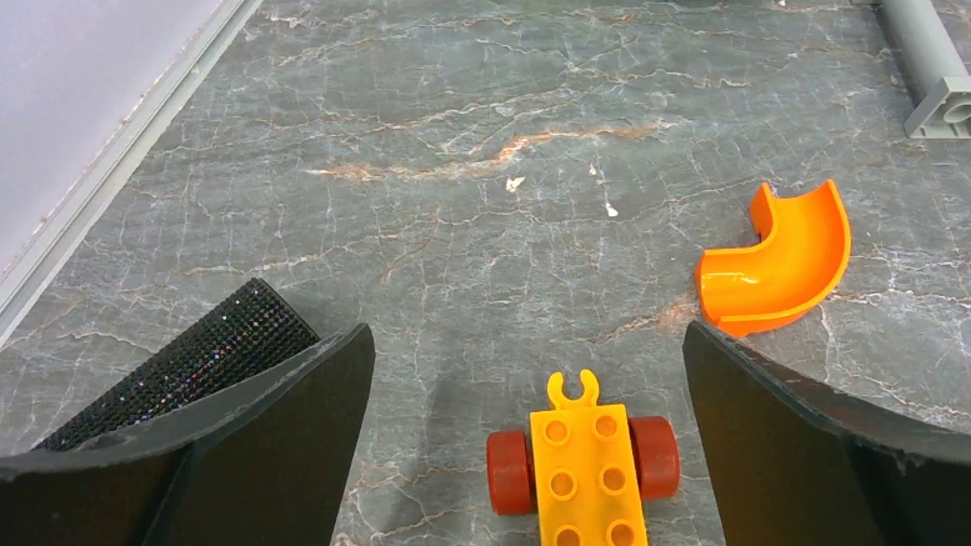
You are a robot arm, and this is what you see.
**To grab the yellow wheeled block seen at (591,475), do I steer left or right?**
Right.

**Is the grey post seen at (929,56) left or right of the gripper, and by how much? Round it. Don't use digits.**
Twenty centimetres to the right.

**In gripper-forward terms, how far away is the grey post seen at (929,56) from the tips? Round it. Don't use digits.**
Seventeen centimetres.

